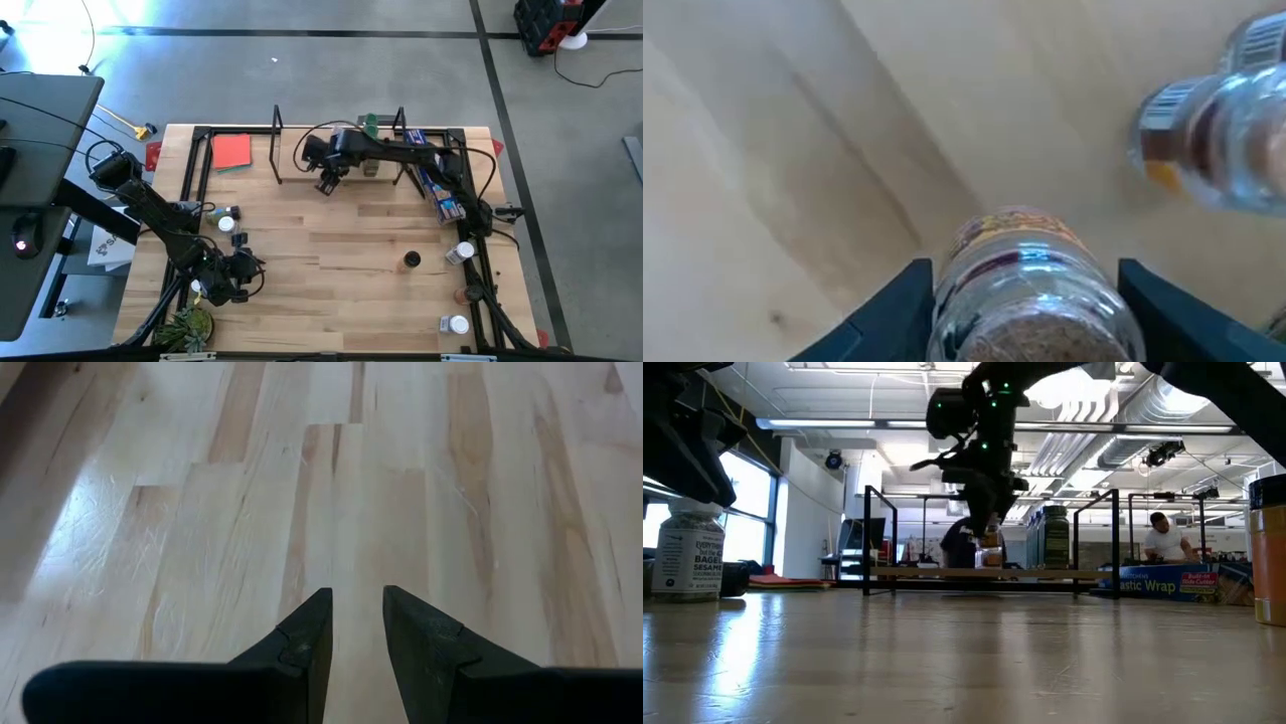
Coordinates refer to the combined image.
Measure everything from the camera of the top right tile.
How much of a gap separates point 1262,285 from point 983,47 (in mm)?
137

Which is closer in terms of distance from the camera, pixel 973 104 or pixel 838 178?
pixel 973 104

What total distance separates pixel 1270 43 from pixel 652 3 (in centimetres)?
21.5

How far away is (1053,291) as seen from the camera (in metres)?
0.075

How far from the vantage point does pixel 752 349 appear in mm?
196

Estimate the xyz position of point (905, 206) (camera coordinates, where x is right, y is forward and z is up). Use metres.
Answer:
(-0.024, 0.200, -0.011)

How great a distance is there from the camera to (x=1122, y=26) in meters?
0.159

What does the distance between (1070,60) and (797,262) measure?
0.436 feet

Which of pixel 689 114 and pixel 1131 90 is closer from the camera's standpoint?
pixel 1131 90

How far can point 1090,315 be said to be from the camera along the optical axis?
0.070 meters

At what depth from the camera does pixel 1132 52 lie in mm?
160

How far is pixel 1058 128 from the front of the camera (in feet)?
0.523

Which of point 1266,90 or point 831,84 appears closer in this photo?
point 1266,90

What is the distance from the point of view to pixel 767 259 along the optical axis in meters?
0.194

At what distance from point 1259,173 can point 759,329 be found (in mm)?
189

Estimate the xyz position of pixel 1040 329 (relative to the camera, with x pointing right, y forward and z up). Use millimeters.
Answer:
(11, 69, -22)

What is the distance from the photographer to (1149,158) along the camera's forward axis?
0.503ft
